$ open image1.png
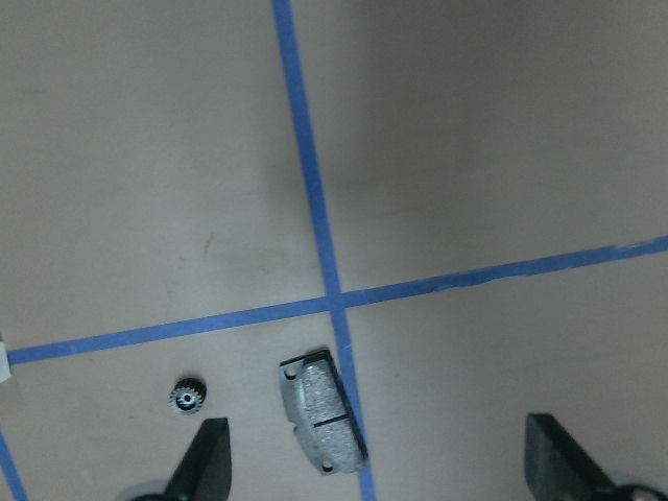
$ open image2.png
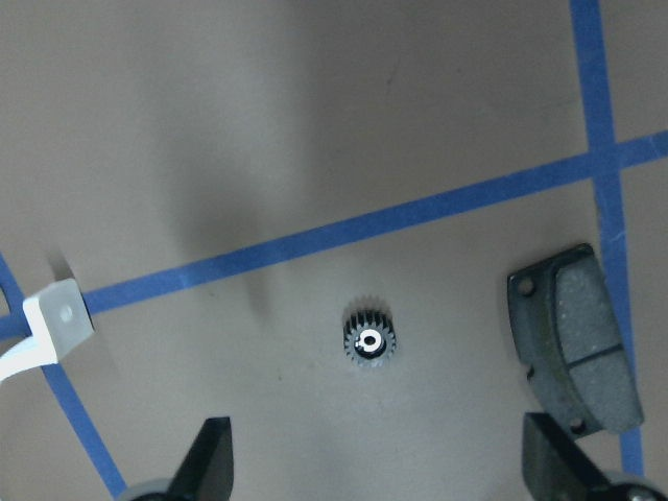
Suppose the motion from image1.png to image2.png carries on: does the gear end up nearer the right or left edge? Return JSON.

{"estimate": "right"}

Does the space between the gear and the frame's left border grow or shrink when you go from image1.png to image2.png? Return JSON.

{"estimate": "grow"}

